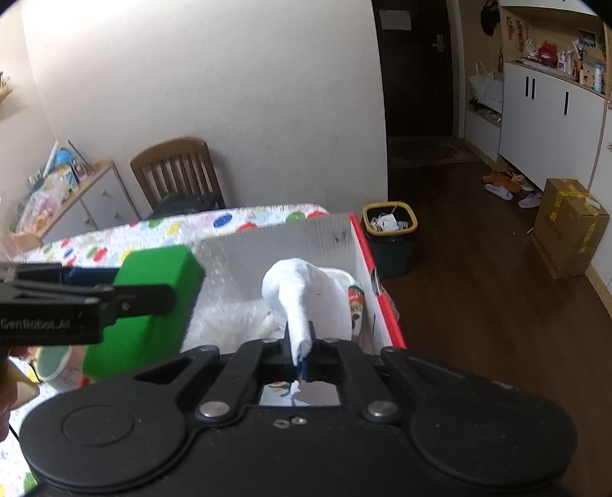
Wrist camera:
Please determine whether point (517,200) is closer to the camera than point (135,210). Write 1 for yes and 0 for no.
Answer:
0
Point (291,216) is how far from the camera, in centimetres?
Answer:
49.3
What is the direct line distance between point (269,151) and point (451,58), in centimetres?
Answer:
223.7
Point (425,337) — depth, in centimetres?
Answer:
102.7
